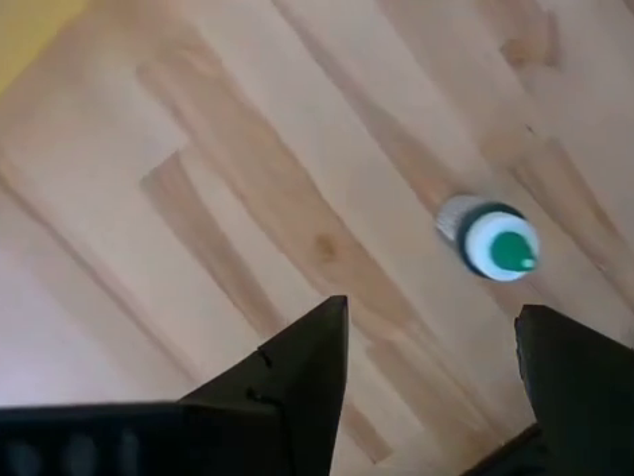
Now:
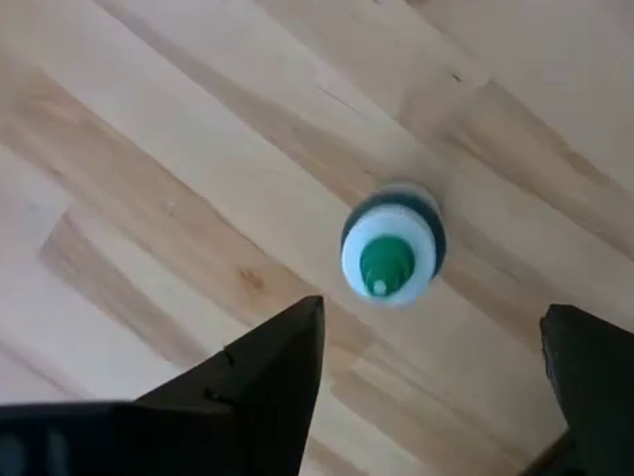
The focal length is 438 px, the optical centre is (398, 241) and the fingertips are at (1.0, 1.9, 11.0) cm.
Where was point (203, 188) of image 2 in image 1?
[307, 160]
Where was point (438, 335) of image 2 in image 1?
[464, 321]
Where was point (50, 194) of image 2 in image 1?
[168, 131]
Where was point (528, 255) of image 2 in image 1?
[547, 273]
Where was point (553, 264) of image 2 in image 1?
[564, 285]
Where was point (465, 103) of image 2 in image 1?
[531, 149]
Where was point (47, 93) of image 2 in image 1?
[195, 45]
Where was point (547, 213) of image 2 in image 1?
[569, 246]
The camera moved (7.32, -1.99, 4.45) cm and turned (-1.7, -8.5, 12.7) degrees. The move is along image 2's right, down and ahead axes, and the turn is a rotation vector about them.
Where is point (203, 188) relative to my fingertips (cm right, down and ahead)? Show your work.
Match in image 1: (307, 160)
Lens distortion: small
With the camera's turn undone = (307, 160) rotated by (1.7, 8.5, -12.7) degrees = (356, 163)
Shift in x = 356 - 203 = 153 px
Pixels from centre = 356 - 398 = -42 px
Depth = (focal length * move right - pixels from centre * move ahead) / shift = (438 * 7.32 - (-42) * 4.45) / 153 = (3206.16 - (-186.9)) / 153 = 3393.06 / 153 = 22.2 cm
Right of the camera = (x - centre x) * depth / focal length = (203 - 398) * 22.2 / 438 = -9.9 cm
Down from the camera = (y - centre y) * depth / focal length = (188 - 241) * 22.2 / 438 = -2.7 cm
From the fingertips = (right, down, depth) - fingertips = (-9.9, -2.7, 22.2) - (1.0, 1.9, 11.0) = (-10.9, -4.6, 11.2) cm
Would the fingertips close on that exact spot? no
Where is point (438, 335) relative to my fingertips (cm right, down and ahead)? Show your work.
Match in image 1: (464, 321)
Lens distortion: small
With the camera's turn undone = (464, 321) rotated by (1.7, 8.5, -12.7) degrees = (547, 286)
Shift in x = 547 - 438 = 109 px
Pixels from centre = 547 - 398 = 149 px
Depth = (focal length * move right - pixels from centre * move ahead) / shift = (438 * 7.32 - 149 * 4.45) / 109 = (3206.16 - 663.05) / 109 = 2543.11 / 109 = 23.3 cm
Right of the camera = (x - centre x) * depth / focal length = (438 - 398) * 23.3 / 438 = 2.1 cm
Down from the camera = (y - centre y) * depth / focal length = (335 - 241) * 23.3 / 438 = 5.0 cm
From the fingertips = (right, down, depth) - fingertips = (2.1, 5.0, 23.3) - (1.0, 1.9, 11.0) = (1.1, 3.1, 12.3) cm
Would the fingertips close on that exact spot? no
